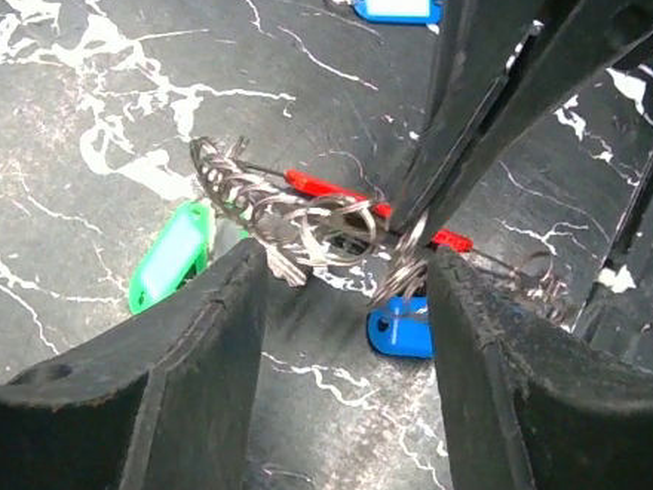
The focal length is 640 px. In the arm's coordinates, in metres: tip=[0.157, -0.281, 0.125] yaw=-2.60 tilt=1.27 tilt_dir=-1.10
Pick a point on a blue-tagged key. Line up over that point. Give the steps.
Blue-tagged key: pixel (395, 0)
Where the gripper would land: (286, 329)
Error right in the image ≈ 0.045 m
Error up in the image ≈ 0.156 m
Image right, in the arm's axes = (cos(yaw), sin(yaw)) = (cos(-2.60), sin(-2.60)) = (-0.857, -0.516)
Image up, in the arm's axes = (-sin(yaw), cos(yaw)) = (0.516, -0.857)
Move = error right × image right + error up × image up = 0.045 × (-0.857, -0.516) + 0.156 × (0.516, -0.857) = (0.042, -0.157) m
New position = tip + move = (0.157, -0.281) + (0.042, -0.157) = (0.199, -0.438) m
Distance to move = √(0.042² + (-0.157)²) = 0.163 m
Lined up before the move (within 0.02 m)? 0.163 ≥ 0.02, so no
